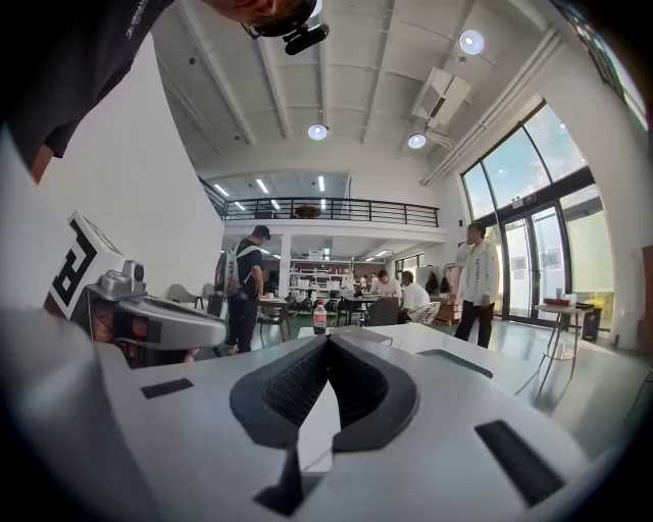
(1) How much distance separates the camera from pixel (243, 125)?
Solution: The depth is 331.4 centimeters.
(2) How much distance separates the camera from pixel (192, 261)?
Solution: The depth is 196.9 centimeters.
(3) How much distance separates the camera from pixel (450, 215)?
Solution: The depth is 395.6 centimeters.
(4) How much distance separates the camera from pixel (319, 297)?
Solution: The depth is 418.8 centimeters.
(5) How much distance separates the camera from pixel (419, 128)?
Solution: The depth is 331.9 centimeters.
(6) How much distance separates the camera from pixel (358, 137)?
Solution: The depth is 429.8 centimeters.
